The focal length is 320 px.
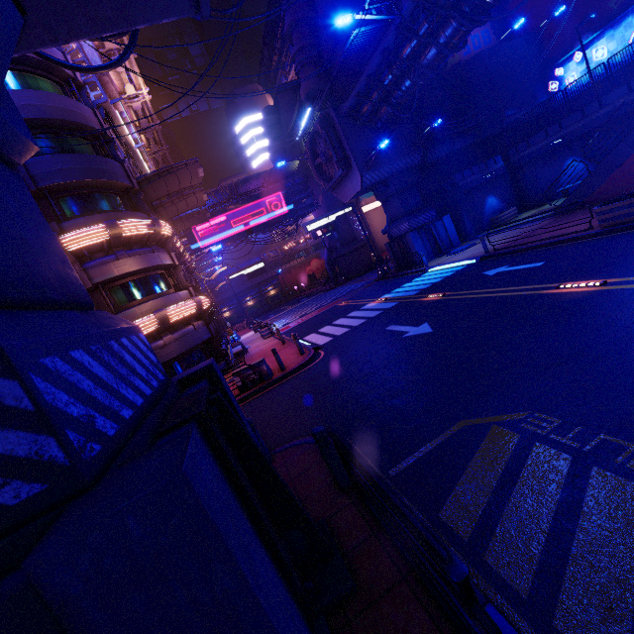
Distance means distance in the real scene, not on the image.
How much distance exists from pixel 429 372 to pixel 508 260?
10.3 meters

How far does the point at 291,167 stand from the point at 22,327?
41369 mm

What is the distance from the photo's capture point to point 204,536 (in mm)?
1577

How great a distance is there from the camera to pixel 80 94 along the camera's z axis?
17391 millimetres

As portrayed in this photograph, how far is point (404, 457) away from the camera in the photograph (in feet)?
17.6

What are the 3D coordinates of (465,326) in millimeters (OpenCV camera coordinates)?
(4500, 286, 9633)

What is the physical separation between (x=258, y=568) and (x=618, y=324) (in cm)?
773

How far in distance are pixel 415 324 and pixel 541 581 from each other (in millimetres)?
9463

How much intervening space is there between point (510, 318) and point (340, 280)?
35274 mm

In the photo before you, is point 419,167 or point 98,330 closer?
point 98,330

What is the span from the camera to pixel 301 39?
1048 inches

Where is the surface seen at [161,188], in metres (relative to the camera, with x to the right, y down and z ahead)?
(-10.58, -8.75, 21.62)

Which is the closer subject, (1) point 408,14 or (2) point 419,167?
(1) point 408,14

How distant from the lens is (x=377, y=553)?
373cm

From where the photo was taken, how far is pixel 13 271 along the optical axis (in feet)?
8.85

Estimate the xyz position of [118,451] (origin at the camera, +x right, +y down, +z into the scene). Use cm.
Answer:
(-149, 101, 238)

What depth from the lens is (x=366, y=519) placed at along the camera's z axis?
4.26 m

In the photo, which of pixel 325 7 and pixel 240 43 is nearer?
pixel 325 7

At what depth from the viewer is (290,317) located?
33.4 m

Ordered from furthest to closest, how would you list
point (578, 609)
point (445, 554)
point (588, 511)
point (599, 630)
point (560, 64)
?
1. point (560, 64)
2. point (588, 511)
3. point (578, 609)
4. point (599, 630)
5. point (445, 554)

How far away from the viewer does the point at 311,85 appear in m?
26.9

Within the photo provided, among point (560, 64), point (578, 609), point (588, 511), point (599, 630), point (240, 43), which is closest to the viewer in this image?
point (599, 630)

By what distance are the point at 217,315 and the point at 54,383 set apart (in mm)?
62992
